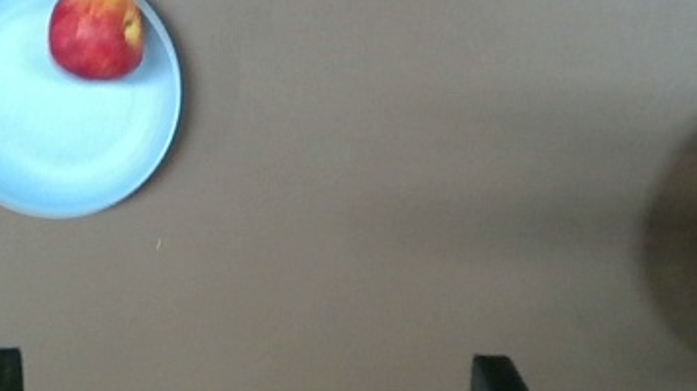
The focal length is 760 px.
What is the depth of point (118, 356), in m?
0.65
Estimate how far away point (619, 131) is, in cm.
62.3
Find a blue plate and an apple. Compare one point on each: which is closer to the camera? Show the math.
Blue plate: pixel (51, 143), depth ≈ 61.8 cm
Apple: pixel (96, 20), depth ≈ 53.7 cm
Compare the depths: 53.7 < 61.8
Closer: apple
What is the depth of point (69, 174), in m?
0.62
